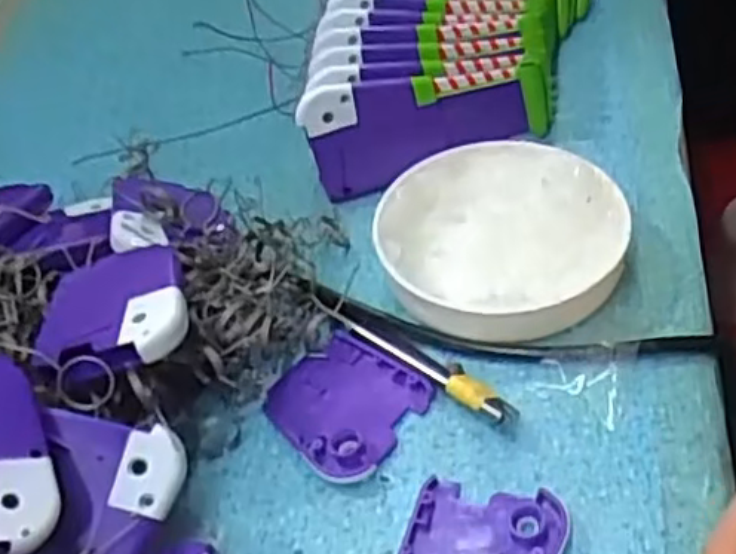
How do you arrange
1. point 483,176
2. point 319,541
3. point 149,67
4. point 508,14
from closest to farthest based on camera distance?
1. point 319,541
2. point 483,176
3. point 508,14
4. point 149,67

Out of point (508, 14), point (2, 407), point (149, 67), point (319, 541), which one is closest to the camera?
point (2, 407)

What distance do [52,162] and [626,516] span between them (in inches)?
13.25

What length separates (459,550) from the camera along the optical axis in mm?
306

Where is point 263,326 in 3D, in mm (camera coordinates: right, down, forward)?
(-39, 19, 357)

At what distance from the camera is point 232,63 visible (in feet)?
1.743

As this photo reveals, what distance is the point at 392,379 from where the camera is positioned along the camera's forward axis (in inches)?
14.06

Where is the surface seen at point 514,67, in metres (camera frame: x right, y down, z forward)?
(0.073, -0.103, 0.439)

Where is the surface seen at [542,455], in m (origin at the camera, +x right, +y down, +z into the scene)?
(0.064, 0.066, 0.324)

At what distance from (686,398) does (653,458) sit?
3.1cm

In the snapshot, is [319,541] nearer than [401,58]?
Yes

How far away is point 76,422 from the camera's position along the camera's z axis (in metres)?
0.305

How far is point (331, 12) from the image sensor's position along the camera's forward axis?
0.470 m

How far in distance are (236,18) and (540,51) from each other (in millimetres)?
206

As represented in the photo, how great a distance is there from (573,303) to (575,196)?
0.056 metres

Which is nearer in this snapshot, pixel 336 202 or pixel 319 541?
pixel 319 541

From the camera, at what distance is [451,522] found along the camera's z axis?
1.024ft

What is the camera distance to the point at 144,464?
0.305 meters

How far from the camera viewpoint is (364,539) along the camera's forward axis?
31.8 centimetres

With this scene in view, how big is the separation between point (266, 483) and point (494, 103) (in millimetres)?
214

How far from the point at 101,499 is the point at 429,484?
0.108m

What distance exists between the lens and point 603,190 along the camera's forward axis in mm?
383
